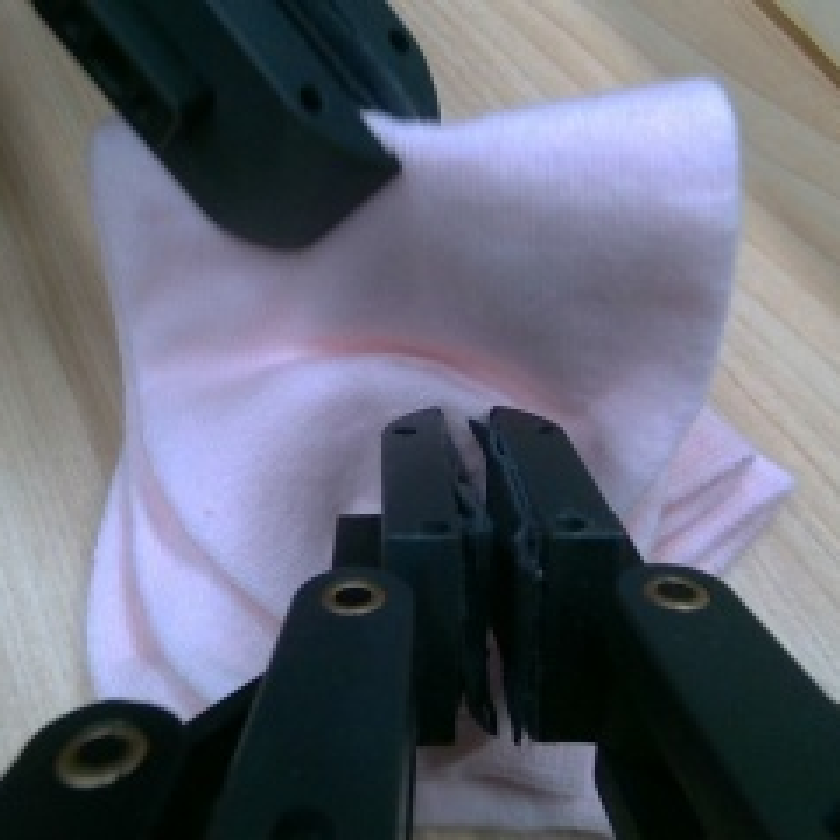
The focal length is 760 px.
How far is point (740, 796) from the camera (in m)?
0.04
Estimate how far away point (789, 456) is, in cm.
13.2
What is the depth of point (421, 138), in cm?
7.5
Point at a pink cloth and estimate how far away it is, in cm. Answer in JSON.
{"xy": [519, 285], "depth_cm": 8.2}
